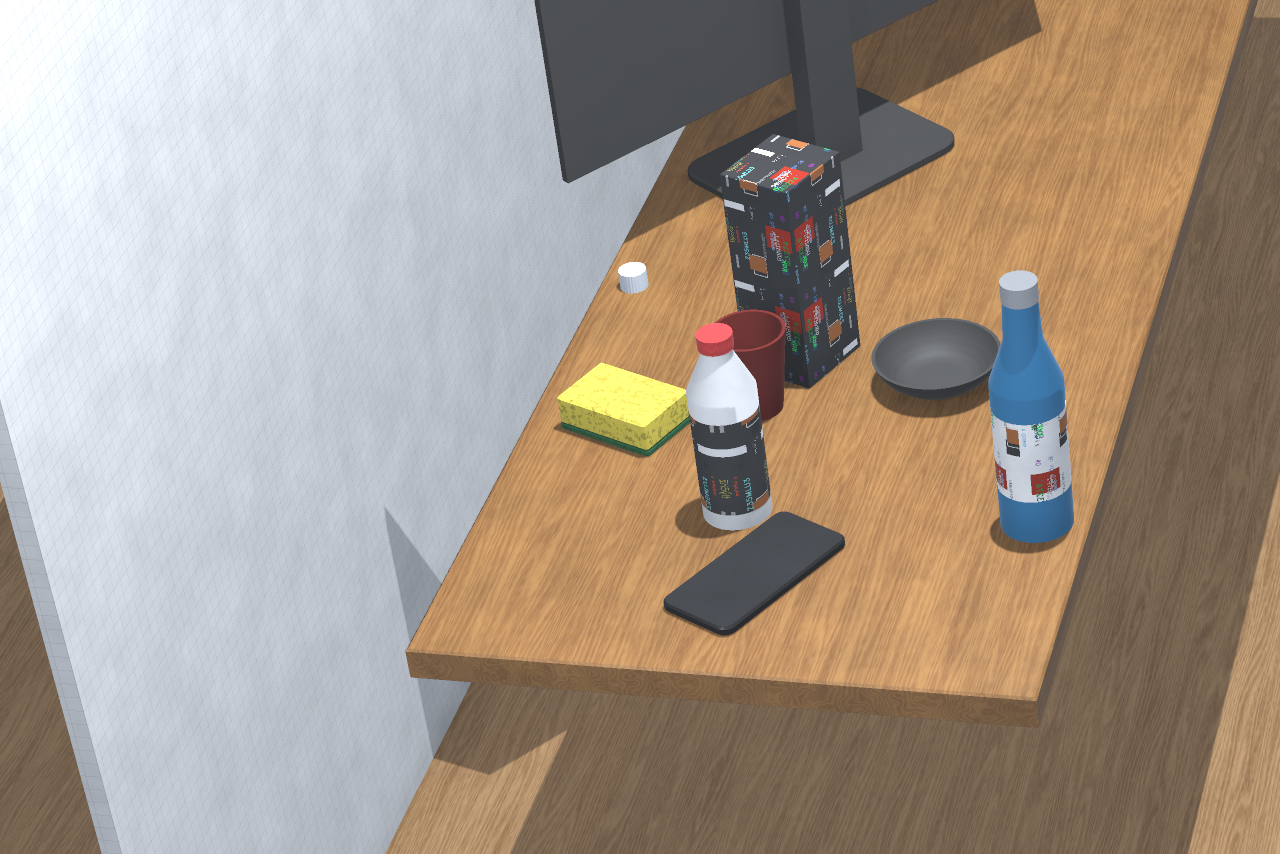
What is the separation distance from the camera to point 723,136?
3.533 meters

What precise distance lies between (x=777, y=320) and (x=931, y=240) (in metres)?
0.283

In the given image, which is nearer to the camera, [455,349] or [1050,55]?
[1050,55]

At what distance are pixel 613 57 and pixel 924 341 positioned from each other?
15.23 inches

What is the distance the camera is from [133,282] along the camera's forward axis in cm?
307.6

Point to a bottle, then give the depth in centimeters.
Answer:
[727, 434], 292.8 centimeters

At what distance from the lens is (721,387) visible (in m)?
2.911

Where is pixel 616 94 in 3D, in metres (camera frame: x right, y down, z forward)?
(-0.021, -0.301, 3.270)

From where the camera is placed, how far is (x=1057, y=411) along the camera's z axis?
2855 mm

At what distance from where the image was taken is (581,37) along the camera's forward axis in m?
3.218

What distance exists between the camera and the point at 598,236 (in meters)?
4.283

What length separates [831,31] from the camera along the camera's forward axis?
132.65 inches

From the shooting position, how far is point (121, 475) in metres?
3.075

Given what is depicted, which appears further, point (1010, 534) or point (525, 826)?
point (525, 826)

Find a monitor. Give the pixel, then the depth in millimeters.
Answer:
[715, 61], 3330 millimeters

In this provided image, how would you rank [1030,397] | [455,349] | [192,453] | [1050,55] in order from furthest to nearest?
1. [455,349]
2. [1050,55]
3. [192,453]
4. [1030,397]

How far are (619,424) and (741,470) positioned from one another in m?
0.174

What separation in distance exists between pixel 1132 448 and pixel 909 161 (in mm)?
837

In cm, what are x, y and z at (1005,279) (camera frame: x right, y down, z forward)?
(28.5, -11.5, 281.5)
